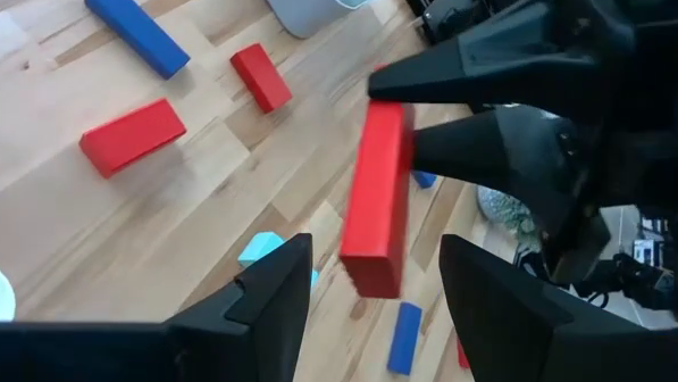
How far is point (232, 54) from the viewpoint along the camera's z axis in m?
0.349

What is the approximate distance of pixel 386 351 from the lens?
0.416m

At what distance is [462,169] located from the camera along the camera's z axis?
17.7cm

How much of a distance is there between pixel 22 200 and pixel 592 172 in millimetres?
318

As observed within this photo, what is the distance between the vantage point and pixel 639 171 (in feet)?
0.414

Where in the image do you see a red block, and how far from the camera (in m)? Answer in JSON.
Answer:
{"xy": [378, 197], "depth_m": 0.117}

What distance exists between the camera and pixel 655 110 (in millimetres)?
127

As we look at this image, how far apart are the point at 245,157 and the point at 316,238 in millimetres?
108

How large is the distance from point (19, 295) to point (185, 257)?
0.327 feet

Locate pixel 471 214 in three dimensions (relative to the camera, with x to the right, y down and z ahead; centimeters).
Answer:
(21.1, 3.7, 57.8)

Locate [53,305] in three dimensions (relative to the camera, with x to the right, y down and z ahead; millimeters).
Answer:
(-183, 73, 240)

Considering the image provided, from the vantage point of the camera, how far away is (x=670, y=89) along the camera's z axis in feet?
0.401

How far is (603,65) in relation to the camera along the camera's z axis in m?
0.124

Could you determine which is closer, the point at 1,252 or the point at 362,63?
the point at 1,252

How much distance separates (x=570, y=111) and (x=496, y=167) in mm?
39

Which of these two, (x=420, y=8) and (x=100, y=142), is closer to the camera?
(x=100, y=142)

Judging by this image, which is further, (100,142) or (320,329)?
(320,329)

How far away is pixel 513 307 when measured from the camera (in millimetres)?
69
